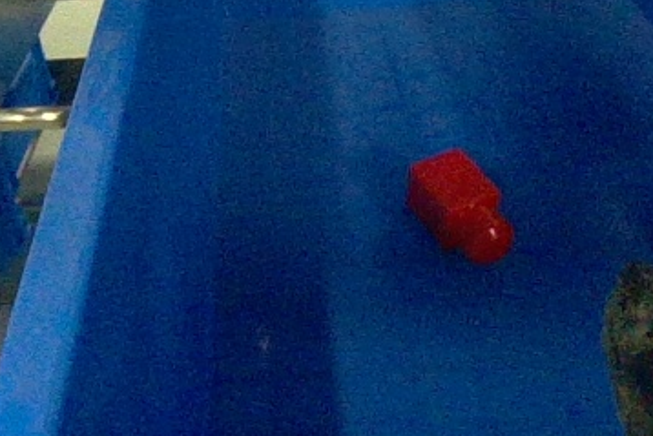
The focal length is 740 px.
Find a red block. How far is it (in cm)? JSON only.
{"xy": [455, 199], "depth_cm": 36.6}
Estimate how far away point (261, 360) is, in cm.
34.7
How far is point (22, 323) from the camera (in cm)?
17.2
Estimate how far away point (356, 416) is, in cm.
32.0
